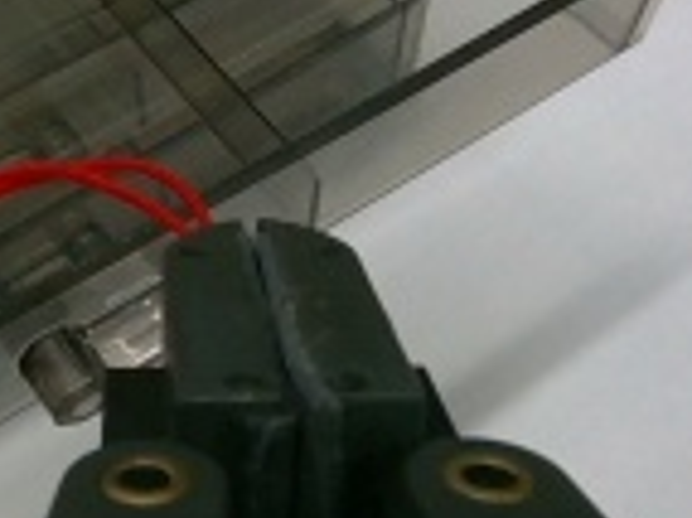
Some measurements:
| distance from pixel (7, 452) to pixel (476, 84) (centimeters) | 13.0 |
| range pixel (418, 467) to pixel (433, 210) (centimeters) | 20.1 |
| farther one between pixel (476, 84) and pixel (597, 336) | pixel (597, 336) |
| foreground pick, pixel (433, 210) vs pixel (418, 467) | pixel (418, 467) |
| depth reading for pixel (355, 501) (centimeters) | 8.2 |
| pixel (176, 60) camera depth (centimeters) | 18.8 |
